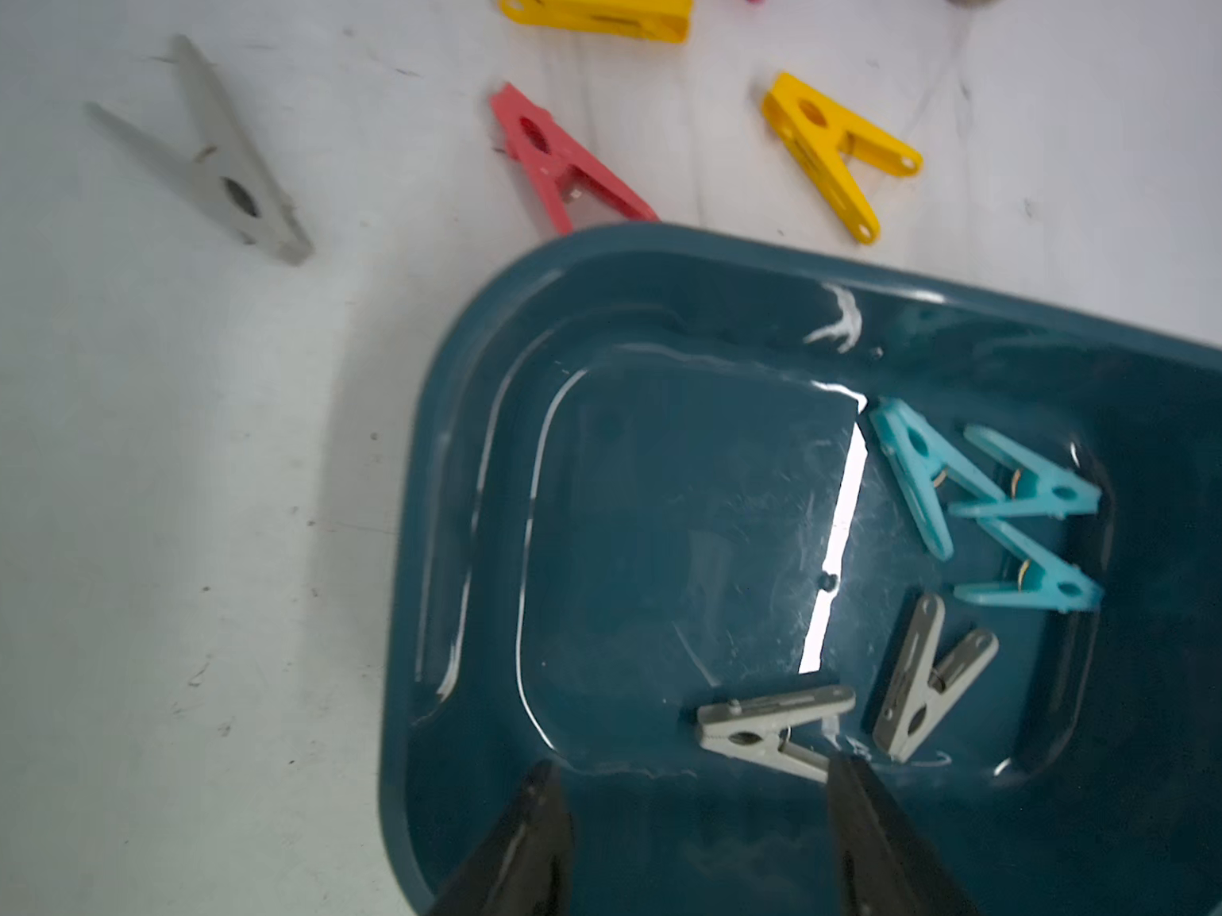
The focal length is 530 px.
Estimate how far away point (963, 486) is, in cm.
18.9
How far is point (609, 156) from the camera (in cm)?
16.4
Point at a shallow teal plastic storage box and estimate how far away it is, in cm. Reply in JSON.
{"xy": [633, 571], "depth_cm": 17.5}
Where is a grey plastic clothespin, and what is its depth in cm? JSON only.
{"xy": [225, 182], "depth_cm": 14.8}
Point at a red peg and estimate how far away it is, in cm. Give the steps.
Location: (559, 165)
Opposite edges: (538, 197), (583, 148)
Size in the image = √((583 − 538)² + (197 − 148)²) = 67 px
True size ≈ 1.9 cm
Distance from the camera = focal length × true size ÷ size in the image = 530 × 1.9 ÷ 67 = 15.0 cm
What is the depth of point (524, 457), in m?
0.16
